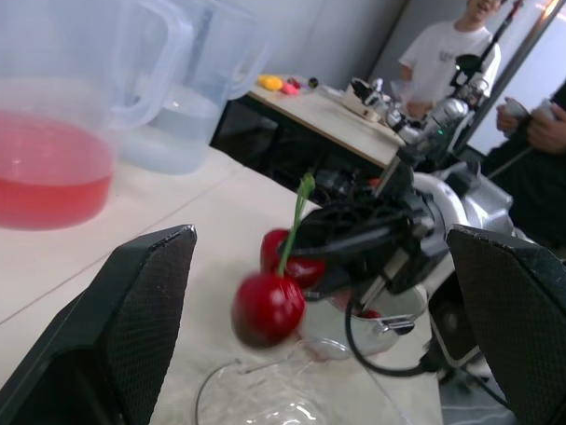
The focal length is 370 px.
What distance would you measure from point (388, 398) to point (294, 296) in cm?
30.7

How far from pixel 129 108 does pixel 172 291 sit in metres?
0.32

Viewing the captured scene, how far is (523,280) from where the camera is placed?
6.9cm

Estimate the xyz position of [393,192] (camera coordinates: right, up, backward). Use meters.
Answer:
(0.058, 0.011, -0.194)

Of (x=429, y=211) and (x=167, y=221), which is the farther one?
(x=167, y=221)

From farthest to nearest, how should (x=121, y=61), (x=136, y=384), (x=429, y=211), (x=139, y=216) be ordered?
(x=139, y=216)
(x=121, y=61)
(x=429, y=211)
(x=136, y=384)

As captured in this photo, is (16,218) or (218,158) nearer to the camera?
(16,218)

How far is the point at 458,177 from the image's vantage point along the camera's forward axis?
0.753 feet

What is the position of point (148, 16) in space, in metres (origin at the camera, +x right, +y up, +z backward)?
(-0.115, 0.168, -0.312)

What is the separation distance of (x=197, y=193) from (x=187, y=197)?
0.02 m

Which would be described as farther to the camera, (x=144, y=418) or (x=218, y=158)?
(x=218, y=158)

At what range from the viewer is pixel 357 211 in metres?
0.19

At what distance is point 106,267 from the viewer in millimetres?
70

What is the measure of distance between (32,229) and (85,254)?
0.06 meters

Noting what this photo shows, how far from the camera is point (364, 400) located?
1.163 ft

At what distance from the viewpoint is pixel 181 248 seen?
8.9cm

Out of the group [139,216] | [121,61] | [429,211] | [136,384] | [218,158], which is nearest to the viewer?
[136,384]

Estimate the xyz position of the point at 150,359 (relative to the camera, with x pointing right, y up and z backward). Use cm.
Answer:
(-2.5, -2.8, -7.1)

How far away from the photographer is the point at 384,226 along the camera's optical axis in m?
0.18

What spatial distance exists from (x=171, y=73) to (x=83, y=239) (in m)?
0.20

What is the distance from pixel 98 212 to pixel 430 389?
1.410 feet

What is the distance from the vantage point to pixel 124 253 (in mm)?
73

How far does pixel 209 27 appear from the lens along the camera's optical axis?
0.48 meters
